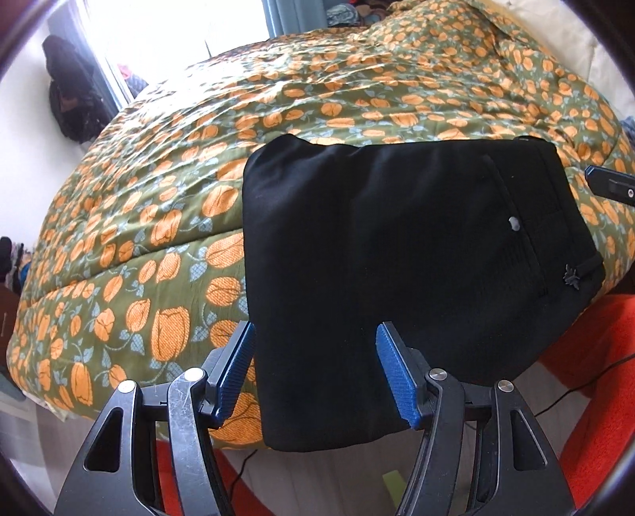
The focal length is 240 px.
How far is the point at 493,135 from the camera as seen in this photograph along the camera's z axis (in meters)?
0.26

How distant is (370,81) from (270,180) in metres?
0.37

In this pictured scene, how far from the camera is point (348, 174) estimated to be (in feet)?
0.64

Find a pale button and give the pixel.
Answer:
(514, 223)

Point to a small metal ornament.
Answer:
[570,277]

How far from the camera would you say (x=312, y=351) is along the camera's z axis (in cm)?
14.3

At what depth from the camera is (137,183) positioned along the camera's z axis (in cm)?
31.7

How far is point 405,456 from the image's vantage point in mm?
431

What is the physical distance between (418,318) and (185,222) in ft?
0.79

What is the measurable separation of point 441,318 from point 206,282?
18.3 centimetres

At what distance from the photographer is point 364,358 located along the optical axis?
142 millimetres

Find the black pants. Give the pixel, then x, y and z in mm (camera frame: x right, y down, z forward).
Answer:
(397, 278), at (57, 12, 162)

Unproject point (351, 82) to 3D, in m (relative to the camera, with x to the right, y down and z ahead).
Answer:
(0.073, -0.357, 0.391)

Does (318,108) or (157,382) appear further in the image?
(318,108)

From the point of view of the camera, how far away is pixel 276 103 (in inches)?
14.58

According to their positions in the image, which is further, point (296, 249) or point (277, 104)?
point (277, 104)

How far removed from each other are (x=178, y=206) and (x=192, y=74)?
109.4cm

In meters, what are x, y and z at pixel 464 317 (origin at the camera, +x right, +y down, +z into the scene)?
(0.103, 0.039, 0.143)

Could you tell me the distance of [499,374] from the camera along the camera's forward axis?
0.387 feet

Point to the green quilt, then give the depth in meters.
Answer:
[159,199], 0.274 meters

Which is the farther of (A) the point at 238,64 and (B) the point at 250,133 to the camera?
(A) the point at 238,64
